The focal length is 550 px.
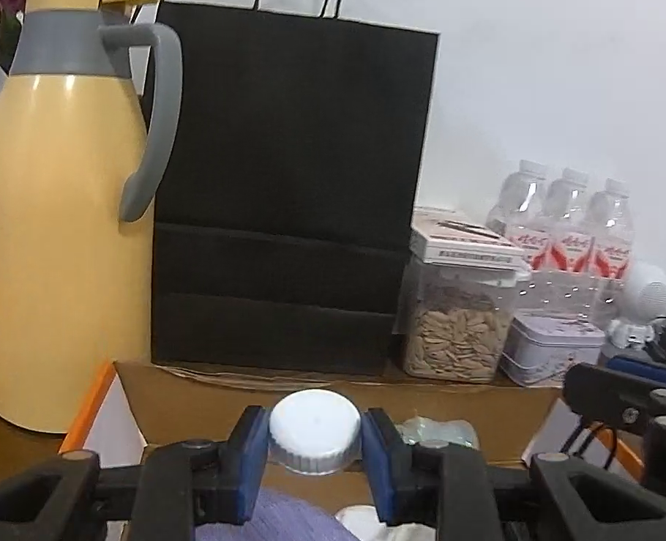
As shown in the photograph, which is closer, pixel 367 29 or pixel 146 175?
pixel 146 175

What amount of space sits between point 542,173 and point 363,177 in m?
0.24

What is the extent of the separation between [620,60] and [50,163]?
2.139 ft

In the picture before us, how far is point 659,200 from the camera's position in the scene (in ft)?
2.17

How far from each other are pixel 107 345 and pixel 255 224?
0.18m

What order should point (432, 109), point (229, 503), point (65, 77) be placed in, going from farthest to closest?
point (432, 109) → point (65, 77) → point (229, 503)

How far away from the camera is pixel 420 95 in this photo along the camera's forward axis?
1.516 ft

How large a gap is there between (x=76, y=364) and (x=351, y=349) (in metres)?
0.26

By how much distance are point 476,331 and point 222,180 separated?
0.28 m

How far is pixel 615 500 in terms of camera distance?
79mm

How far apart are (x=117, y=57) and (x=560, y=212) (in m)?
0.52

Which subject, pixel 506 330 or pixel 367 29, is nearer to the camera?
pixel 367 29

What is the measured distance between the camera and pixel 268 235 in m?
0.49

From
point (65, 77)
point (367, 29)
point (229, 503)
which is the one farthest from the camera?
point (367, 29)

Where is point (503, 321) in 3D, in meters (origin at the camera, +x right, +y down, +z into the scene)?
(0.171, 0.050, 0.527)

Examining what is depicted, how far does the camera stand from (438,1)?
21.75 inches

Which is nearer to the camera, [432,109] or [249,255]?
[249,255]

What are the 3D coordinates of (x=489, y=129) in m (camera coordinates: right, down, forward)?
(0.183, -0.164, 0.605)

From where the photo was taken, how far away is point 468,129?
60.1cm

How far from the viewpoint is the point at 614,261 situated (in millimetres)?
613

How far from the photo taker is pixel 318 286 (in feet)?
1.66

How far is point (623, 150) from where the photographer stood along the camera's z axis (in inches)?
24.91

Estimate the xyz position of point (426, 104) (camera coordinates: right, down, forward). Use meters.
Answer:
(0.083, -0.147, 0.464)
